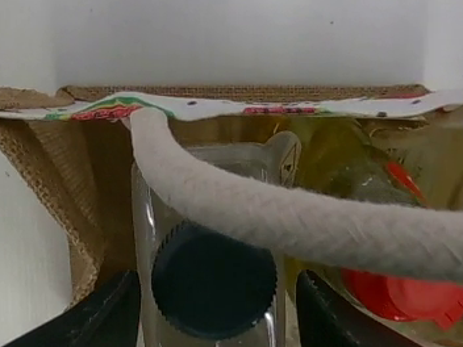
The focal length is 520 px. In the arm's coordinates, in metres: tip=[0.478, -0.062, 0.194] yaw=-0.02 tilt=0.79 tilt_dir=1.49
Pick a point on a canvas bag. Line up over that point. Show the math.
Canvas bag: at (48, 161)
Going straight down, the gripper lands at: (213, 283)
Error right in the image ≈ -0.054 m
Error up in the image ≈ 0.036 m
Image right, in the arm's axes = (cos(yaw), sin(yaw)) = (cos(-0.02), sin(-0.02)) = (1.000, -0.020)
Image up, in the arm's axes = (-sin(yaw), cos(yaw)) = (0.020, 1.000)
Move = error right × image right + error up × image up = -0.054 × (1.000, -0.020) + 0.036 × (0.020, 1.000) = (-0.053, 0.037) m
Target = tip + move = (0.478, -0.062) + (-0.053, 0.037) = (0.425, -0.025) m
Length of the move = √((-0.053)² + 0.037²) = 0.065 m
Lined up to begin with (within 0.02 m)? 0.065 ≥ 0.02, so no
